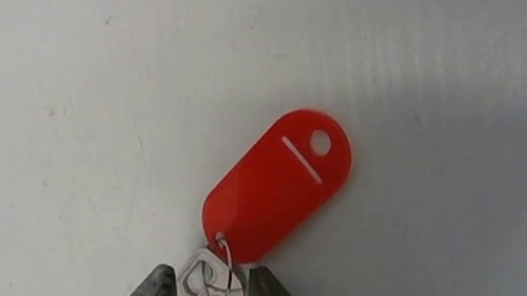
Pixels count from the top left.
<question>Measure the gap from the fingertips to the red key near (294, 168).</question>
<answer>That's about 0.039m.</answer>
